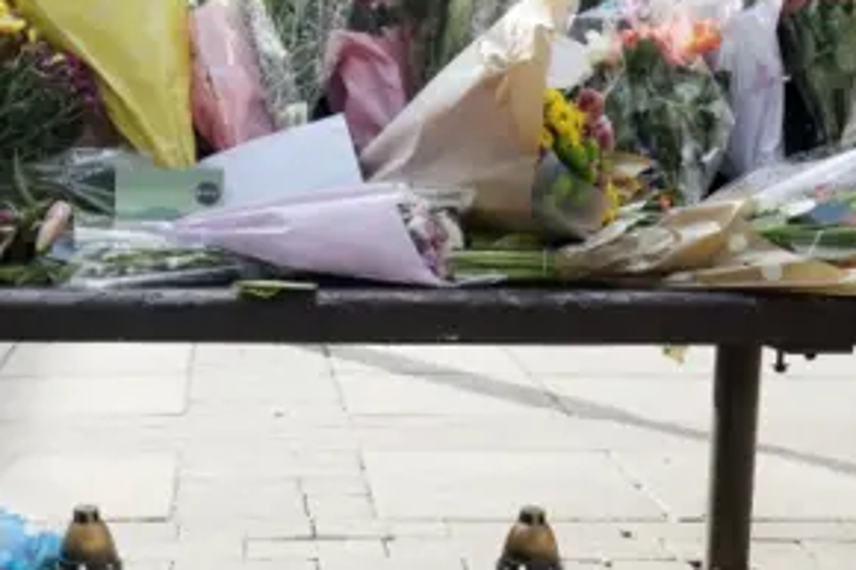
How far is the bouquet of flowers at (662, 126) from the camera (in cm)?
310.7
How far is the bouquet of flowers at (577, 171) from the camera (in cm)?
288.3
